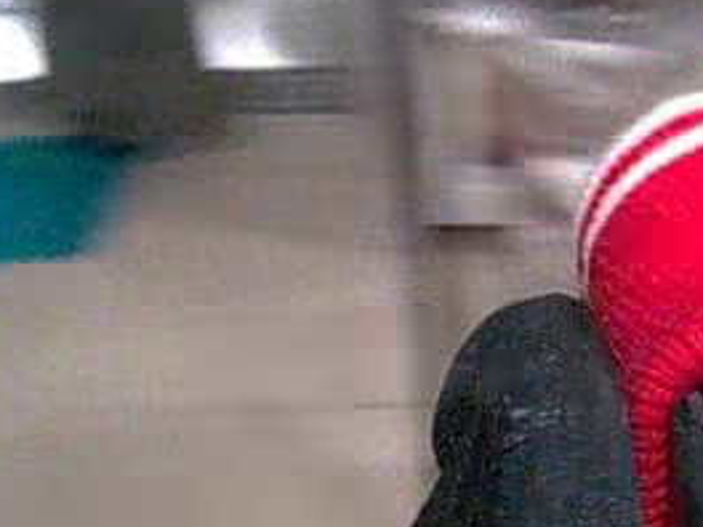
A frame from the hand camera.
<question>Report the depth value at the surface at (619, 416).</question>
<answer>6.9 centimetres</answer>
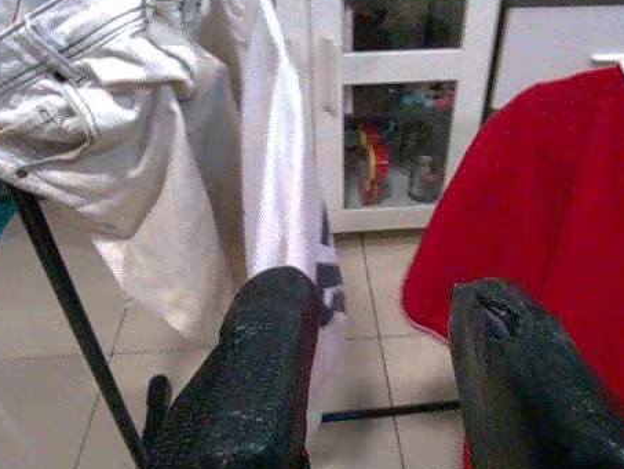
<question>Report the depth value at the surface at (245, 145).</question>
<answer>42.6 centimetres</answer>
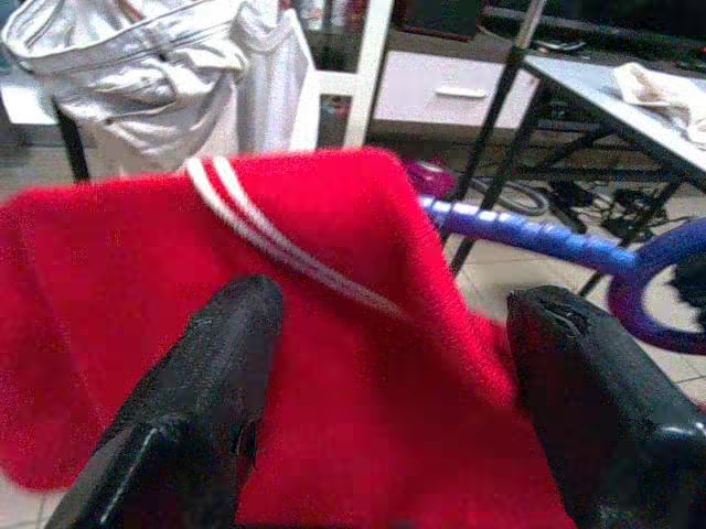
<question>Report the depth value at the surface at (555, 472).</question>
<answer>7.3 centimetres</answer>
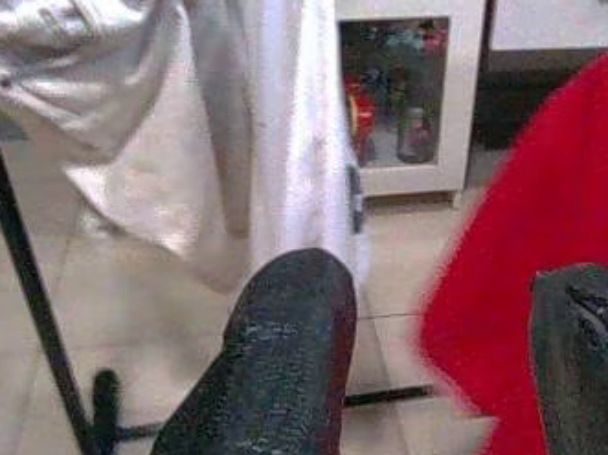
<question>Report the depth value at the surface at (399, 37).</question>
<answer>127.2 centimetres</answer>
